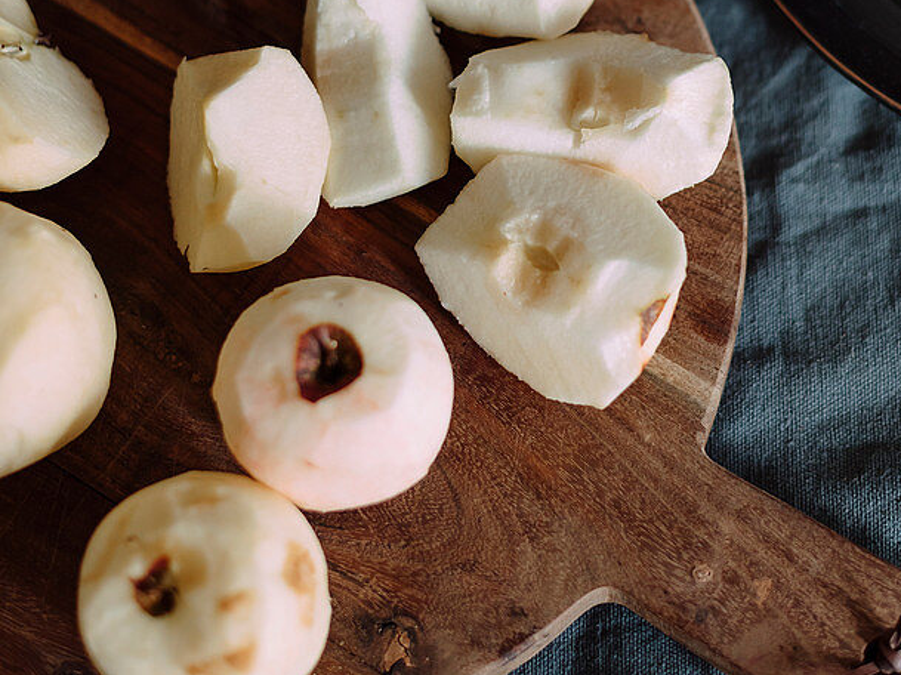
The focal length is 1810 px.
The apple slice at <596, 107> measures 36 millimeters across.
From the viewpoint of this photo, the leather cord loop is 479 millimeters away.
By my estimate, the cutting board handle at <807, 618> is 485 millimeters from the camera.
The longest measurement of the apple slice at <596, 107> is around 76 millimeters.
The distance from the camera to the apple slice at <596, 107> is 503 millimeters.
A straight line from the leather cord loop at <886, 674> to the apple slice at <596, 107> would be 170 millimeters long.
